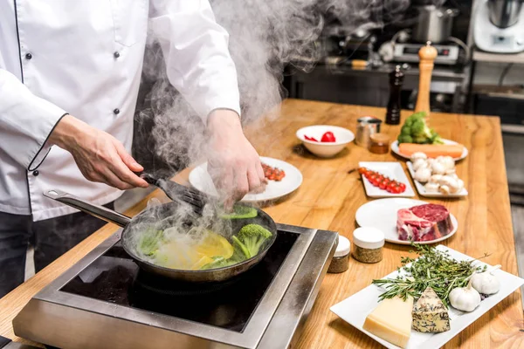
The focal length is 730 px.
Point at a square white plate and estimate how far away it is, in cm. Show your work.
Position in the image: (431, 195)
Edge pixels: (408, 170), (466, 195)
Size in pixels = √((466 - 408)² + (195 - 170)²) = 63 px
Real size ≈ 16.8 cm
Distance = focal length × real size / size in pixels = 730 × 16.8 / 63 = 194.7 cm
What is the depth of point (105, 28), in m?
1.78
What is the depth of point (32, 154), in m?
1.61
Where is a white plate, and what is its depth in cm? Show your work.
Position in the image: (265, 195)
Edge pixels: (189, 181), (301, 181)
Size in pixels = 301 - 189 = 112 px
Real size ≈ 29.9 cm
Distance = focal length × real size / size in pixels = 730 × 29.9 / 112 = 194.9 cm
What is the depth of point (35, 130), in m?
1.57
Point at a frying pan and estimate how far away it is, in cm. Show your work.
Position in the image: (166, 215)
Edge pixels: (44, 195), (260, 259)
Size in pixels = √((260 - 44)² + (259 - 195)²) = 225 px
Real size ≈ 44.3 cm
Distance = focal length × real size / size in pixels = 730 × 44.3 / 225 = 143.7 cm
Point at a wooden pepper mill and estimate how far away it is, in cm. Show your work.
Position in the image: (425, 77)
Edge pixels: (422, 111), (429, 41)
Size in pixels = √((429 - 422)² + (111 - 41)²) = 70 px
Real size ≈ 23.3 cm
Distance = focal length × real size / size in pixels = 730 × 23.3 / 70 = 243.0 cm
